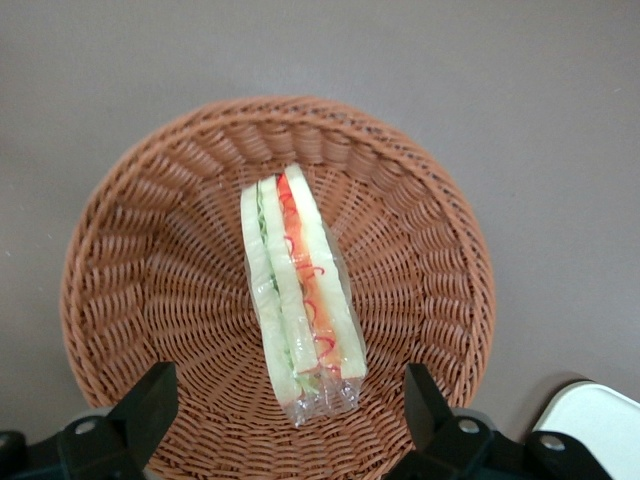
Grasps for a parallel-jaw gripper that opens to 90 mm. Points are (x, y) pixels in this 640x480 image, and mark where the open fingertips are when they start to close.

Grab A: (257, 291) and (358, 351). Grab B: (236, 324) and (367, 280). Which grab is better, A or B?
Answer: B

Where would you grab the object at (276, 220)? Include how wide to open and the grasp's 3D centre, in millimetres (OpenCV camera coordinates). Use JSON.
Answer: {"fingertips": [[251, 330], [354, 282]], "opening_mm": 63, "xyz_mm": [-11, 34, 216]}

